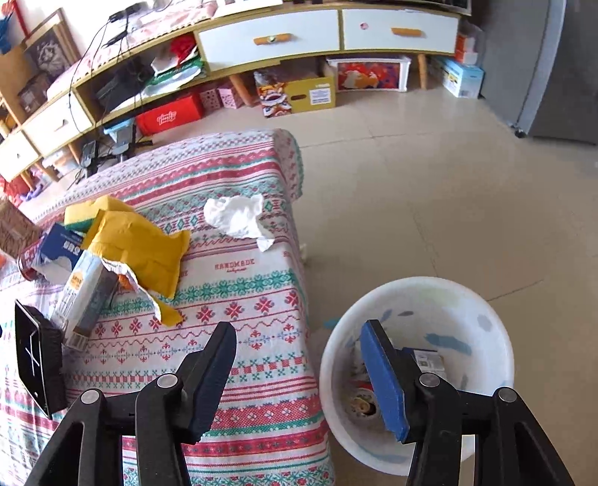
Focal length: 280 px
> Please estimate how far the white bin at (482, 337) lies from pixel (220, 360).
roughly 27.6 cm
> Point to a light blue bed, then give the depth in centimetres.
The camera can't see the light blue bed from here.
